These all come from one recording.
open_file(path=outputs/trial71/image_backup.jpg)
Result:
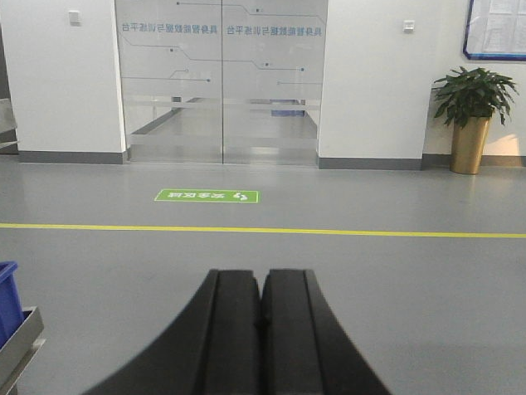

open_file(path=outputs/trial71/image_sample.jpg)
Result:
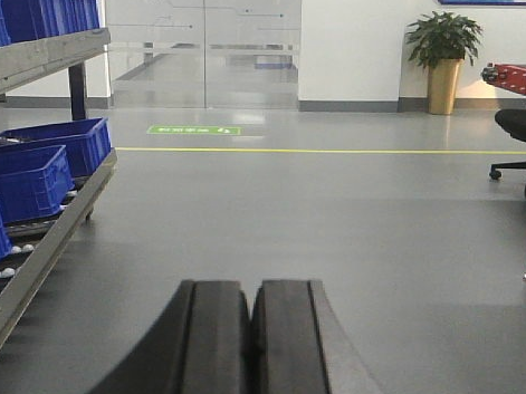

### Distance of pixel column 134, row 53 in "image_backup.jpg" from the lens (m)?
3.54

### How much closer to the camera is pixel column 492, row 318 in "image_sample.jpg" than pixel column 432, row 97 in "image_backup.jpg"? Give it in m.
1.76

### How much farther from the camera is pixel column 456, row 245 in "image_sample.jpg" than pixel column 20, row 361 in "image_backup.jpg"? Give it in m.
1.60

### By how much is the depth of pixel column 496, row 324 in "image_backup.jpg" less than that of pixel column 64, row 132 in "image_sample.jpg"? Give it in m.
0.54

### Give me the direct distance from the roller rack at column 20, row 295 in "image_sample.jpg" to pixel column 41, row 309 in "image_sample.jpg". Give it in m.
0.63

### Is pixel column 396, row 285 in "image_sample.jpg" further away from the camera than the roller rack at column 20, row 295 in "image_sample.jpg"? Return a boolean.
true

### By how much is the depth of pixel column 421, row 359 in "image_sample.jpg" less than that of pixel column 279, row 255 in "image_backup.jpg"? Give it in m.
0.45

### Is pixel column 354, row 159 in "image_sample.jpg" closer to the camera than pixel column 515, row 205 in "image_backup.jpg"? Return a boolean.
false

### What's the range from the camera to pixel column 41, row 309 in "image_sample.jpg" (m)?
1.88

